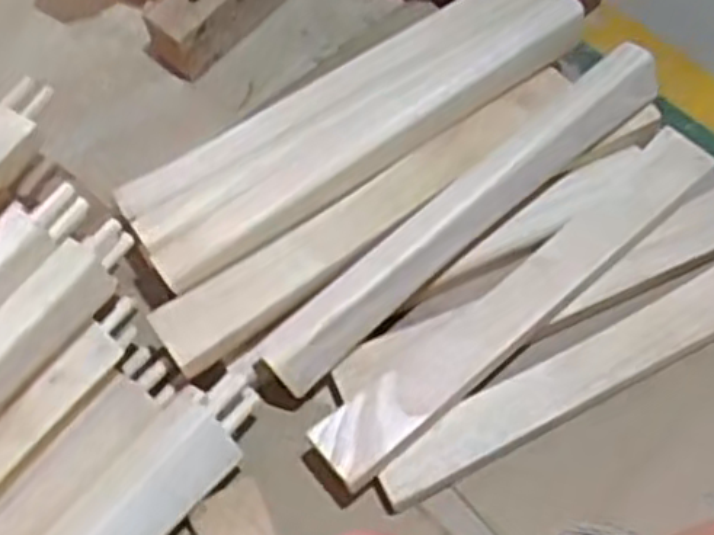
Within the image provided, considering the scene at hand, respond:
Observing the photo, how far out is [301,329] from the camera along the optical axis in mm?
693

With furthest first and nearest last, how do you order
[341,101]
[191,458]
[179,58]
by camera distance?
[179,58] > [341,101] > [191,458]

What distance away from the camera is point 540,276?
71.4 centimetres

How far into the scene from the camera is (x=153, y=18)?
82.0 cm

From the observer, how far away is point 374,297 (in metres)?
0.705

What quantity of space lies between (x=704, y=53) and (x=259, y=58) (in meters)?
1.141

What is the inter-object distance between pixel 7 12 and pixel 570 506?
25.47 inches

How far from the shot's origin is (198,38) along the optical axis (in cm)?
81.5

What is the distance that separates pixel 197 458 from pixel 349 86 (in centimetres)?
29.5

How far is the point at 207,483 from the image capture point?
2.196 ft

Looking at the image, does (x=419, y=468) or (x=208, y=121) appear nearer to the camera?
(x=419, y=468)

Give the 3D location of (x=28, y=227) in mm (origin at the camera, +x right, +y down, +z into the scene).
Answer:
(-207, -25, 618)

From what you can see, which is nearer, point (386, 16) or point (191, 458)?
point (191, 458)

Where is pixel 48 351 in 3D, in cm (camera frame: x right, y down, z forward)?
(-20.0, 5.4, 63.7)

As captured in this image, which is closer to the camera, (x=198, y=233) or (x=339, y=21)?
(x=198, y=233)

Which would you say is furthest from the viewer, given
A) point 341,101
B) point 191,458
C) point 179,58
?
point 179,58

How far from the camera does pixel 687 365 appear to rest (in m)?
0.704

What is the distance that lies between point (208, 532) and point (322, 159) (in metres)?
0.273

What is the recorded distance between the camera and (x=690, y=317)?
2.330ft

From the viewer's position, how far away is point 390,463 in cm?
67.8

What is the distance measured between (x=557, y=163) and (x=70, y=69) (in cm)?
42.1

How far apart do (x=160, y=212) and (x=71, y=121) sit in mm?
194

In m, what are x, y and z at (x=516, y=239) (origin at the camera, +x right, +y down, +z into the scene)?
(0.120, -0.021, 0.729)
